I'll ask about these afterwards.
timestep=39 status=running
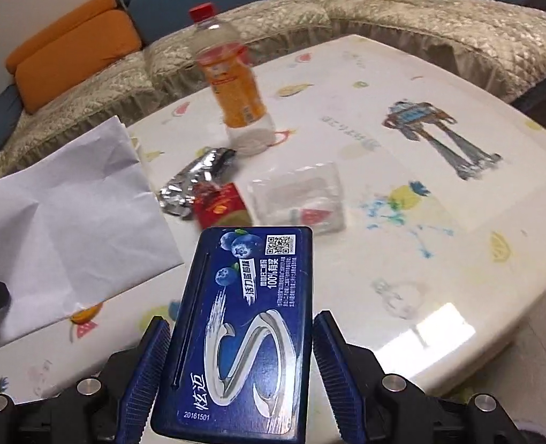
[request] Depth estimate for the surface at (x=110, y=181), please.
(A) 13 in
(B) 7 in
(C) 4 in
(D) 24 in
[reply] (B)
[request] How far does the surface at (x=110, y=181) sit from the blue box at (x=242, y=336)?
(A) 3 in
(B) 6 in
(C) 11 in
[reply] (B)
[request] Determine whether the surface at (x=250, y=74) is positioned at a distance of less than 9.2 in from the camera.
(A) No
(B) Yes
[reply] (A)
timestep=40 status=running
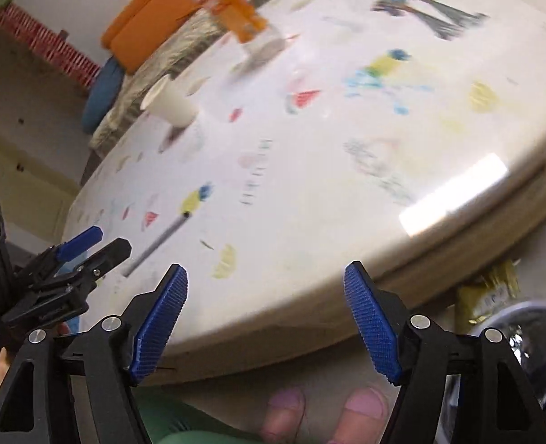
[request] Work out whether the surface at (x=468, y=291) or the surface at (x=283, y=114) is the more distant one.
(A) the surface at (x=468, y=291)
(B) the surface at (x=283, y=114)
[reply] (A)
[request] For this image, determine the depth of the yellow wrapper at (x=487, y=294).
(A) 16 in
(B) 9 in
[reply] (A)
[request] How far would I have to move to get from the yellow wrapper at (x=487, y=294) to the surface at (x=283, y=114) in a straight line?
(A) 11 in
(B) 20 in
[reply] (B)
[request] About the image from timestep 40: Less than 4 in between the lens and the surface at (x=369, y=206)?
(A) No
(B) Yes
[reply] (A)
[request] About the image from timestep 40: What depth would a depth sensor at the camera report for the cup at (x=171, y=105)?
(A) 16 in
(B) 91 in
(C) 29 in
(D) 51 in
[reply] (A)
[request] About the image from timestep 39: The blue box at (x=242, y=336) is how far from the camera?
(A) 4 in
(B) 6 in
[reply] (A)
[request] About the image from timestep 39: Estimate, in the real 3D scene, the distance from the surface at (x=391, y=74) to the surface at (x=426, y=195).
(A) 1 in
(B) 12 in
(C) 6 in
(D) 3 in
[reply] (B)
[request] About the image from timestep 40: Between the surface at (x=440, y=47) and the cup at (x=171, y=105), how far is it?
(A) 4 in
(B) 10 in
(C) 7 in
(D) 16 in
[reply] (D)
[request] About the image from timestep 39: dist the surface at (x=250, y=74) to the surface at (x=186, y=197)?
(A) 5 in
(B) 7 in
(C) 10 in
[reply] (B)
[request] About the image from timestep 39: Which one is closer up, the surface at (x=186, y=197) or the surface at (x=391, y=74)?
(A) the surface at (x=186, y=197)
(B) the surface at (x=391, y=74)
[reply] (A)
